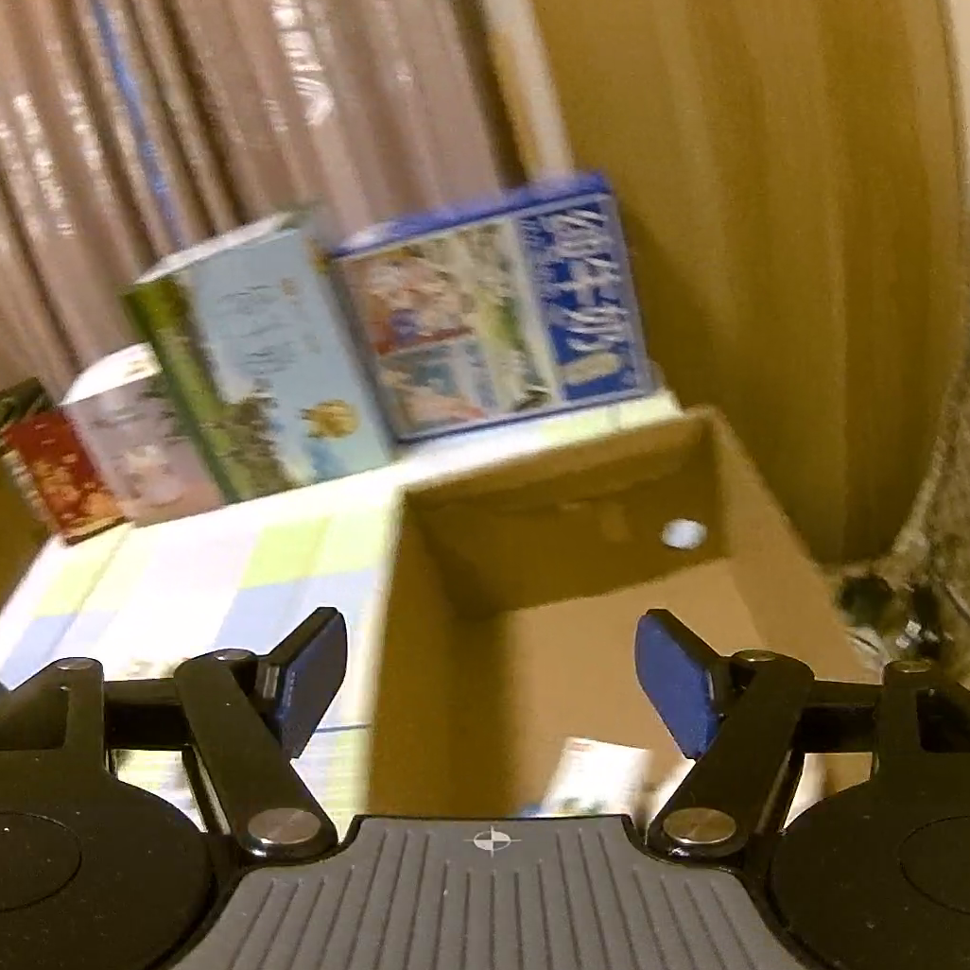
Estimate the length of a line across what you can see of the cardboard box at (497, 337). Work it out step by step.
Real size ≈ 23.0 cm
Opposite edges: (469, 203), (515, 419)
Apparent size = sqrt((515 - 469)^2 + (419 - 203)^2) = 221 px
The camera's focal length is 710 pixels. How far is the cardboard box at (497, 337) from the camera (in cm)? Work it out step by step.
Distance from the camera = focal length * real size / apparent size = 710 * 23.0 / 221 = 73.9 cm
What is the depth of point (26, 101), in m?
1.301
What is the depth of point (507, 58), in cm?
96.9
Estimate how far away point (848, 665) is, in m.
0.259
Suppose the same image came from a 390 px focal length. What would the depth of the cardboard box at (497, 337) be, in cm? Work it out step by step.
Distance from the camera = focal length * real size / apparent size = 390 * 23.0 / 221 = 40.6 cm
